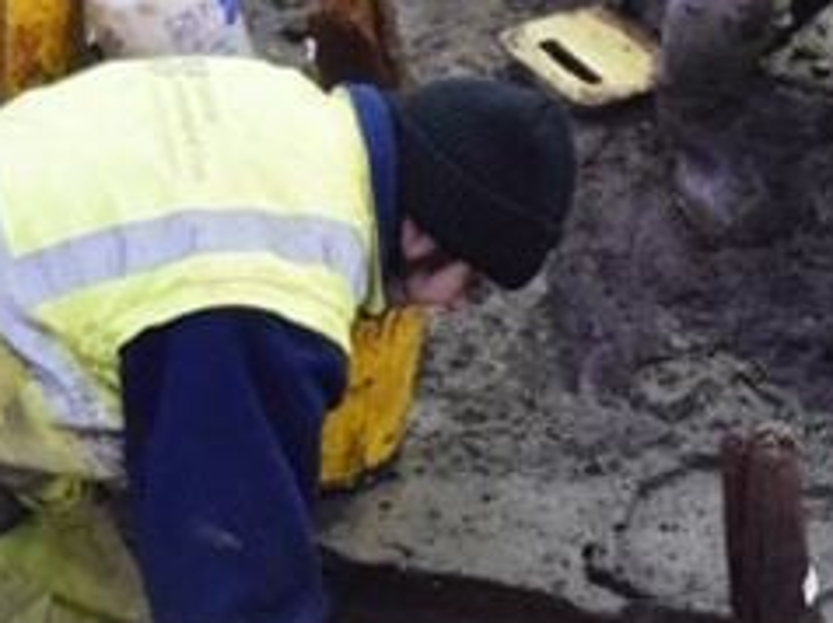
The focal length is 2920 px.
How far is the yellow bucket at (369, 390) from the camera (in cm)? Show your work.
Opposite edges: (404, 307), (343, 491)
True span ≈ 40.9 cm
Span in the image = sqrt((404 - 343)^2 + (491 - 307)^2) = 194 px
Distance = focal length * true span / span in the image = 2920 * 40.9 / 194 = 615.6 cm
